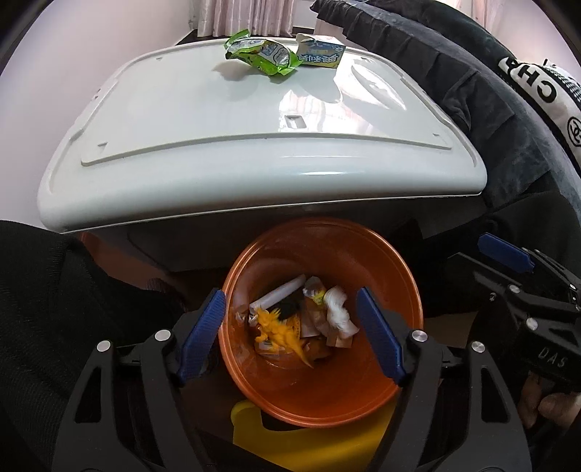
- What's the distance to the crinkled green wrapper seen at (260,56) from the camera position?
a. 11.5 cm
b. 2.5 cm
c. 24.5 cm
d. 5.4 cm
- c
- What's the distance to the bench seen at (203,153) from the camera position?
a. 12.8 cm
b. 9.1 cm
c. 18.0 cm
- c
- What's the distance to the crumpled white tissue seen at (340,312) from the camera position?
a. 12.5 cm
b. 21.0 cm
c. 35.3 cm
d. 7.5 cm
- c
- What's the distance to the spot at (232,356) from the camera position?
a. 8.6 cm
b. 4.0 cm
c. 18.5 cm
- c
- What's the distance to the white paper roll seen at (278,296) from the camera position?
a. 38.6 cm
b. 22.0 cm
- a
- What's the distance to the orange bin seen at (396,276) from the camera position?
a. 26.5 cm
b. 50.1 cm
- a
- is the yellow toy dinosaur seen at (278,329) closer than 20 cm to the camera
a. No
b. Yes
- a
